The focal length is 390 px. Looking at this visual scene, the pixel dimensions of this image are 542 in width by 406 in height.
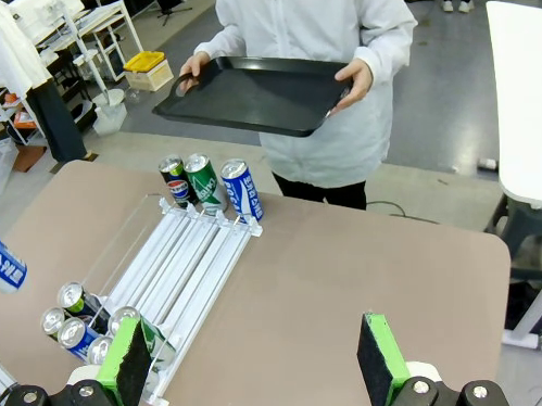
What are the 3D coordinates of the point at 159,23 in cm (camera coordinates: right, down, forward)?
(-134.4, -217.2, 432.1)

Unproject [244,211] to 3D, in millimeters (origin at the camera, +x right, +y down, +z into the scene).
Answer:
(-49, 15, 748)

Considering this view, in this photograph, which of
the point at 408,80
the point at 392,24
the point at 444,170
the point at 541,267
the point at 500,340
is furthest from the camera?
the point at 408,80

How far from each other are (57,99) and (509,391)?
283.7 centimetres

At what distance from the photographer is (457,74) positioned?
2452 millimetres

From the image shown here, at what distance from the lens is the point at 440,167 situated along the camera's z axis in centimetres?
192.8

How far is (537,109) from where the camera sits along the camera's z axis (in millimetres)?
824

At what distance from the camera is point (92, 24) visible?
8.636 ft

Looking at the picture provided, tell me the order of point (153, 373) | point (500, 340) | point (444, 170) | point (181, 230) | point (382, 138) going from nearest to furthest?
point (500, 340) → point (153, 373) → point (181, 230) → point (382, 138) → point (444, 170)

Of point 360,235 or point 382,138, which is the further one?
point 382,138

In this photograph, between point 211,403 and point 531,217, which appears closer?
point 211,403

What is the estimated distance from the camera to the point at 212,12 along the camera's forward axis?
13.521 feet

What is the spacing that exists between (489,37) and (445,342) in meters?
3.114

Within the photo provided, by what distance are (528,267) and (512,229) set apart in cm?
32.1

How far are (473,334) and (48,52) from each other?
3.089 meters

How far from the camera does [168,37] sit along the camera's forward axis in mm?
3873

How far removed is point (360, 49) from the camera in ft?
2.226

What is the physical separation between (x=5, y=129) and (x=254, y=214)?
3.394 m

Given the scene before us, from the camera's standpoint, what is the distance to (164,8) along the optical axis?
180.75 inches

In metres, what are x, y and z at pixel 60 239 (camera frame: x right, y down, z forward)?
(-0.518, 0.091, 0.879)

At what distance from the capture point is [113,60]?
11.679 ft

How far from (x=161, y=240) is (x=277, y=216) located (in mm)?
243

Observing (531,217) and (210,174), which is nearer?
(210,174)
